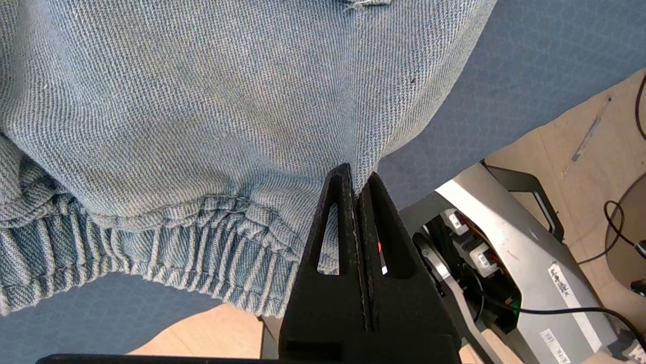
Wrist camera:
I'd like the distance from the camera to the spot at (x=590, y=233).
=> 88 centimeters.
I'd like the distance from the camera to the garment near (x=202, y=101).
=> 12 centimeters.
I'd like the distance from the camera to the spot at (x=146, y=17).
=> 11 centimeters.
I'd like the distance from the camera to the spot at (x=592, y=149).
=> 86 centimeters.
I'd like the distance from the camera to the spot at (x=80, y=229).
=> 14 centimeters.
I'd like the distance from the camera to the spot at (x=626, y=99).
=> 84 centimeters.
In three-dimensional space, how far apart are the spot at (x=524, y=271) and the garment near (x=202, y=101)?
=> 63 centimeters.
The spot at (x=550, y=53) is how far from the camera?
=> 17 centimeters.
